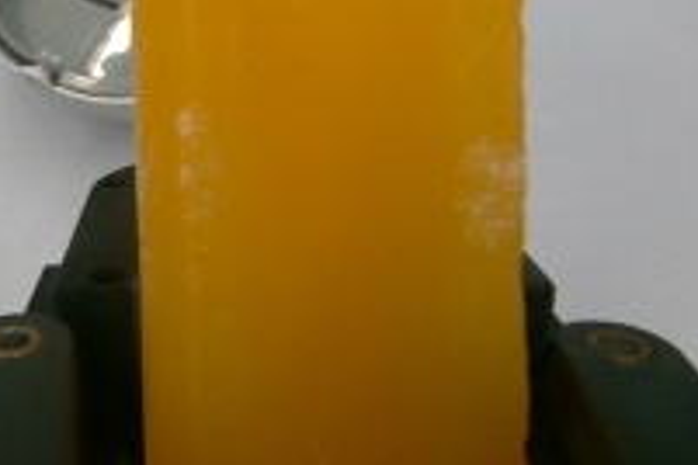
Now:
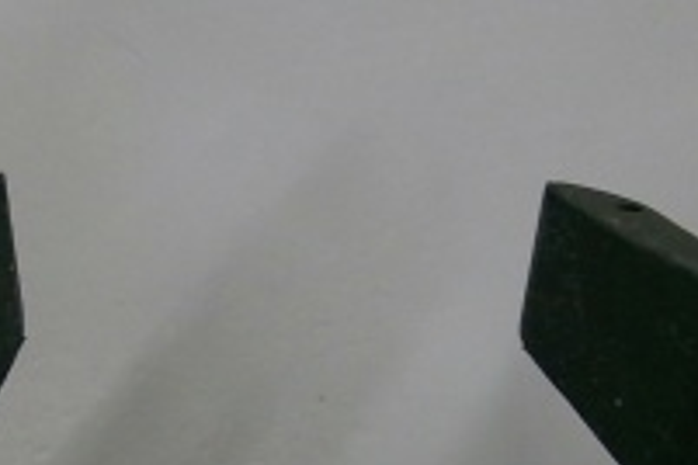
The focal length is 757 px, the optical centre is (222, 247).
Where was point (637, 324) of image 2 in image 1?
on the gripper
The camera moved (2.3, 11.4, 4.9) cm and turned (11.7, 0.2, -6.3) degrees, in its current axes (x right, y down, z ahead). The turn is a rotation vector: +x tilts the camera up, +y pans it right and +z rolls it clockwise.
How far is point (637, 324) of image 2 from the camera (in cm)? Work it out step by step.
In image 1: it moves with the camera, so can't triangulate
Estimated depth: about 8.6 cm
